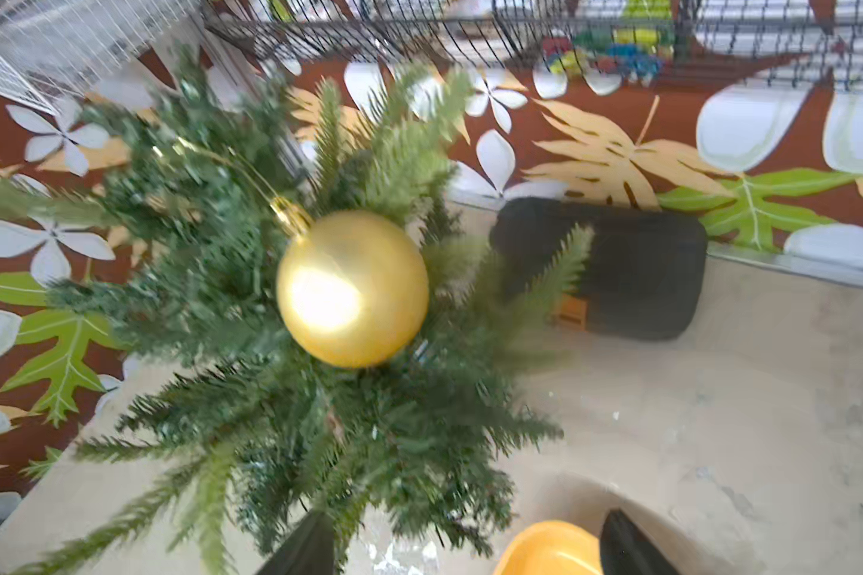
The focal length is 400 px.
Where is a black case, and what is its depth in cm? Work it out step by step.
Position in the image: (639, 288)
Opposite edges: (588, 330), (602, 205)
Size in pixels = √((602 - 588)² + (330 - 205)²) = 126 px
Actual size ≈ 14.6 cm
Distance = focal length × actual size / size in pixels = 400 × 14.6 / 126 = 46.3 cm
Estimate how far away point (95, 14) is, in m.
0.427
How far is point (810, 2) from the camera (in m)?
0.314
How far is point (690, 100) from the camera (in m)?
0.418
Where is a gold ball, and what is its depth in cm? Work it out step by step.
Position in the image: (353, 295)
Opposite edges: (291, 334), (415, 244)
Size in pixels = √((415 - 291)² + (334 - 244)²) = 153 px
Actual size ≈ 5.5 cm
Distance = focal length × actual size / size in pixels = 400 × 5.5 / 153 = 14.4 cm
